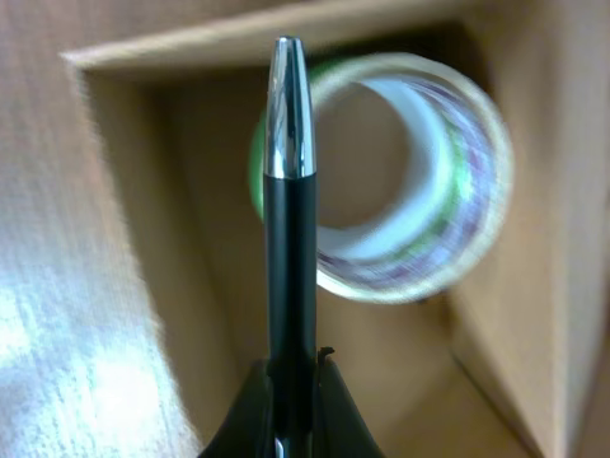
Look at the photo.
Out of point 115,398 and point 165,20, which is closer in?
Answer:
Point 165,20.
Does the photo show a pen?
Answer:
Yes
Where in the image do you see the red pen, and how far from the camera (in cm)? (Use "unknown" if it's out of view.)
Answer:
unknown
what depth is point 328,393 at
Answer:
Estimated at 7.5 cm.
